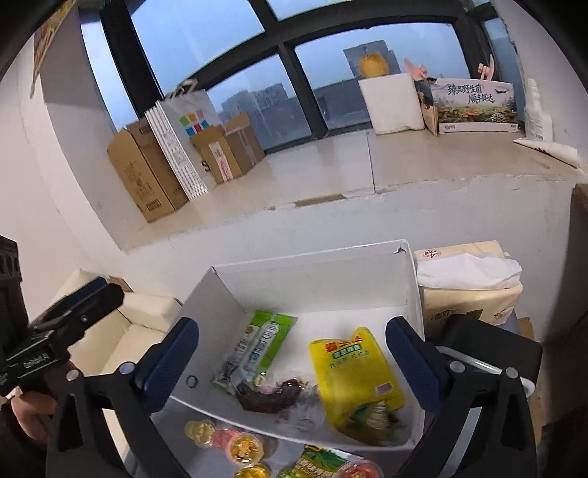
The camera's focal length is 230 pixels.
Query: Which of point (375, 413) and point (309, 256) is at the front, depth-wise?
[A] point (309, 256) [B] point (375, 413)
Result: B
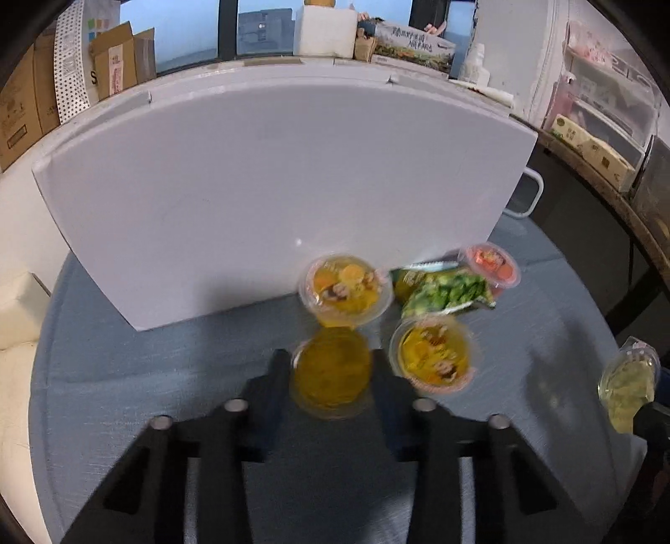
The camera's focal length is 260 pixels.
Query: Which of point (238, 393) and point (297, 168) is at the front, depth-wise?
[A] point (238, 393) [B] point (297, 168)
Result: B
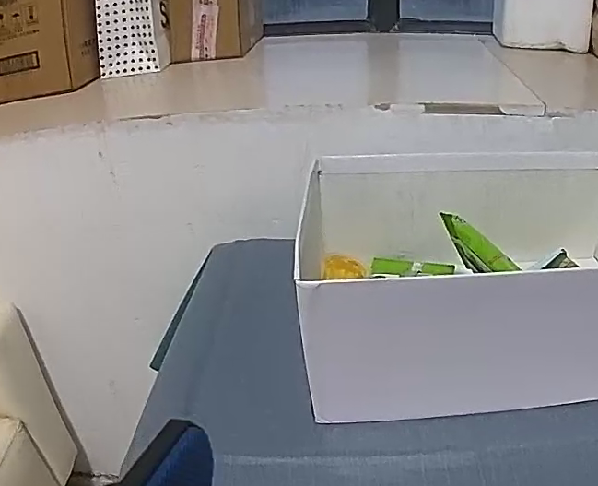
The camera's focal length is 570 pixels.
Query: Which of point (108, 199) and point (50, 77) is at the front, depth-wise?
[A] point (108, 199) [B] point (50, 77)
Result: A
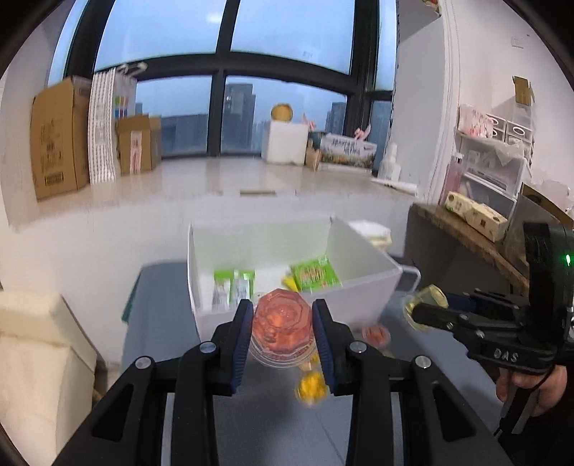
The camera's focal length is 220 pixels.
Query: Which of point (364, 103) and point (322, 271) is at the front, depth-wise?
[A] point (322, 271) [B] point (364, 103)
Result: A
